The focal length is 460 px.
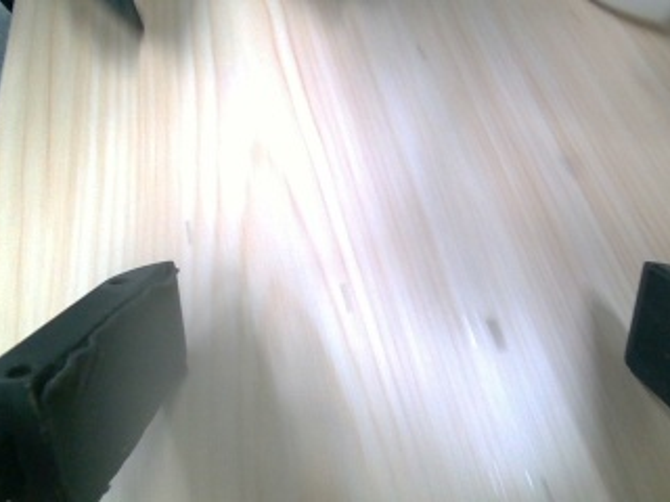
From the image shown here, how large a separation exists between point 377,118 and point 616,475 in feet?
0.328

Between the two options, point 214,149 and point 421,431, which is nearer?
point 421,431

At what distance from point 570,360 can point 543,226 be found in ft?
0.107

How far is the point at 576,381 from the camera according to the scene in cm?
9.1

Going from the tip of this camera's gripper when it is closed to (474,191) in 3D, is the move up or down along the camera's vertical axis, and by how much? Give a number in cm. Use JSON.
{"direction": "up", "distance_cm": 2.2}

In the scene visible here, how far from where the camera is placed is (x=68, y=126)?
131 millimetres

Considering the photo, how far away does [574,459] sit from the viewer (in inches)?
3.32

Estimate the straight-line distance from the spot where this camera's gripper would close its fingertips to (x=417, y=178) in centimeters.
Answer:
2.6

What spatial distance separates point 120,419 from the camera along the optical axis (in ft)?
0.226

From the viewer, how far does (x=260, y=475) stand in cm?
8.7

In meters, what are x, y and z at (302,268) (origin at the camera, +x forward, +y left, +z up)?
(0.107, 0.007, -0.004)

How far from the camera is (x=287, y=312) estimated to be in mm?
102

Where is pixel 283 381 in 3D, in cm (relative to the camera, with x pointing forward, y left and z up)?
(9.5, 1.0, -2.7)

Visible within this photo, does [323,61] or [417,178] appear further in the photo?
[323,61]

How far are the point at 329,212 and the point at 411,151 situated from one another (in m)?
0.028

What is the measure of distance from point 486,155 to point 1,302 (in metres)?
0.122

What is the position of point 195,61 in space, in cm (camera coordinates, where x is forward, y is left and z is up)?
(14.0, 4.2, 5.8)

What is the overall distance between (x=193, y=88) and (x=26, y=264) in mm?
64

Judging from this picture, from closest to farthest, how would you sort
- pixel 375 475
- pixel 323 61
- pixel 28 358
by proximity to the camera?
pixel 28 358, pixel 375 475, pixel 323 61

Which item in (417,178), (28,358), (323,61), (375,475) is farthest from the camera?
(323,61)

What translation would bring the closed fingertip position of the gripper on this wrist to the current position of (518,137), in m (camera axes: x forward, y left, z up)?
(0.009, -0.034, 0.037)

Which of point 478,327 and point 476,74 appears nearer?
point 478,327

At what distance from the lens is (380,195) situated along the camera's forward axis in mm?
114

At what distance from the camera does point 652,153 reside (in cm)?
11.5

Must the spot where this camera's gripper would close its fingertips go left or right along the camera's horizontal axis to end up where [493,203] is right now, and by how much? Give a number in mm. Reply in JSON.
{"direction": "right", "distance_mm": 24}

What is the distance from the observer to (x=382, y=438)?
0.291ft

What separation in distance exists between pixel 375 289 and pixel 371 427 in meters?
0.029
